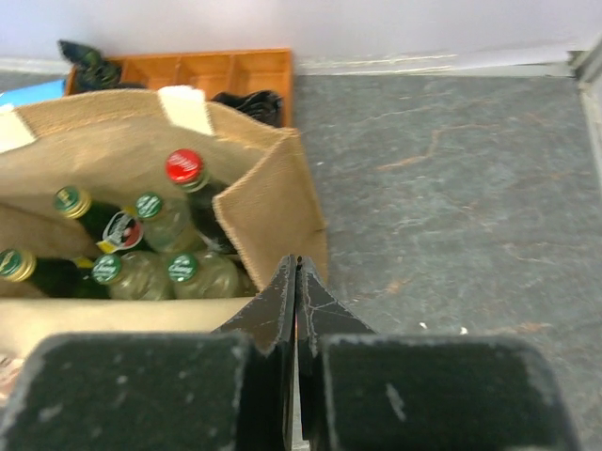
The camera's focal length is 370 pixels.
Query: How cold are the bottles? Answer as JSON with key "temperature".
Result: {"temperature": "can't tell from the photo"}
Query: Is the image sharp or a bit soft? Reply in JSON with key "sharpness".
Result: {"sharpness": "a bit soft"}
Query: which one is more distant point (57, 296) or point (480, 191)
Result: point (480, 191)
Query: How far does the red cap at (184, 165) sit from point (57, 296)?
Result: 202 mm
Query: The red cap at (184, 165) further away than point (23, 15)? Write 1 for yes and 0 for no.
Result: 0
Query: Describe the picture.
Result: A gripper points down at a grey floor beside an open cardboard container holding several capped glass bottles, with an orange compartmented tray behind it.
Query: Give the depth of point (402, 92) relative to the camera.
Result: 555 mm
